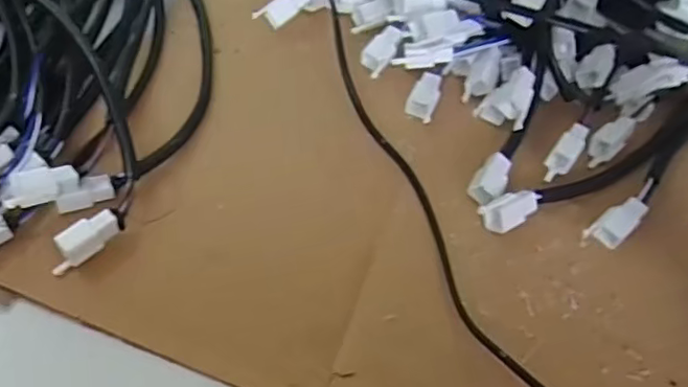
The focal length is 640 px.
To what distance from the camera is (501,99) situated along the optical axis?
0.414m

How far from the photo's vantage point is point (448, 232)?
36.0 cm

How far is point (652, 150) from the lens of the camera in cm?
42.9

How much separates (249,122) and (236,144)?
0.020 m

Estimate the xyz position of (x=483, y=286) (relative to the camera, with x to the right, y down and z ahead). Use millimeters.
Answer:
(73, 49, 345)

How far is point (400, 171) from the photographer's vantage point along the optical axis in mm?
380

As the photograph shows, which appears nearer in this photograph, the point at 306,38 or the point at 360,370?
the point at 360,370

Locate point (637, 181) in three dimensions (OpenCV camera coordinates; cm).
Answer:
(17.1, -0.6, 40.0)

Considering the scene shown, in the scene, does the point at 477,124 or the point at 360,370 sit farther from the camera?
the point at 477,124

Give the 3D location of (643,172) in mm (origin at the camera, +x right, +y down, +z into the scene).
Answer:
(179, -12, 409)

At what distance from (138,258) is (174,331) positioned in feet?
0.147

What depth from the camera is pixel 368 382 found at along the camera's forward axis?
302 millimetres

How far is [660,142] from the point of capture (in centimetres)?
43.4

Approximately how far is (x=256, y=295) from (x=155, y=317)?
0.052 m

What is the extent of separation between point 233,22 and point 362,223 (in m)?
0.184

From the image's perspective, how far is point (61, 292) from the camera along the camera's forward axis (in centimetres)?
30.4

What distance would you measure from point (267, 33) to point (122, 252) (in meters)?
0.199

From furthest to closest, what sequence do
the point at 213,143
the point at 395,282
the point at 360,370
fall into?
1. the point at 213,143
2. the point at 395,282
3. the point at 360,370

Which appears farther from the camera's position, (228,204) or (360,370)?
(228,204)

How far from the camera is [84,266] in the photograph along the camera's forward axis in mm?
312

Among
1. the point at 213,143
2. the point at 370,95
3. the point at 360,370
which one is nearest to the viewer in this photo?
the point at 360,370

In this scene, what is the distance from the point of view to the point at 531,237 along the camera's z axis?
368 mm

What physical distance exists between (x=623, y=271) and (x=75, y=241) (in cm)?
29.3
